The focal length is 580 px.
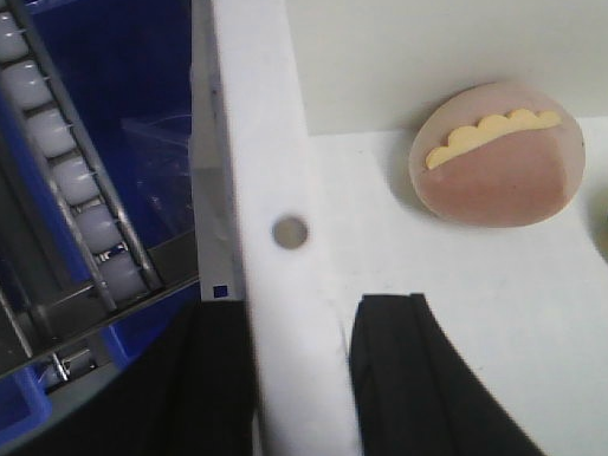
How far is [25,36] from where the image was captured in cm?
40.8

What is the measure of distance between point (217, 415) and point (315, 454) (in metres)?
0.017

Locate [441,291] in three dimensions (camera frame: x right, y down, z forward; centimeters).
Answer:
(7.6, 3.4, 32.4)

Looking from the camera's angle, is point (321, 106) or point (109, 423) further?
point (321, 106)

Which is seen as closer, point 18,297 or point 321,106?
point 321,106

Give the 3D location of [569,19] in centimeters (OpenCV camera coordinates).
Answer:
(12.3, -9.7, 26.7)

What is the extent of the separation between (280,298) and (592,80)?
0.304 meters

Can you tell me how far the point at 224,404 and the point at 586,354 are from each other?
0.985 feet

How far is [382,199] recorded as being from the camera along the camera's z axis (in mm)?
335

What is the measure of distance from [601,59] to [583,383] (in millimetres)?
175

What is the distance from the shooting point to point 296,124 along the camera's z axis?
4.00 inches

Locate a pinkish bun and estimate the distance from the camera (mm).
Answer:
(497, 156), 290 mm

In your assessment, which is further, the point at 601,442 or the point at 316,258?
the point at 601,442

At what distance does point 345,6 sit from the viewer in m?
0.224

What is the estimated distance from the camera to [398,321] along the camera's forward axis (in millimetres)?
95

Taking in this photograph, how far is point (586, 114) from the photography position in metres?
0.370

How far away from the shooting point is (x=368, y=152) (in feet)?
1.123

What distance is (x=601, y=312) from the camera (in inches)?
13.27

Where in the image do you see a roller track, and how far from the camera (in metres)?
[56, 156], 0.405 metres
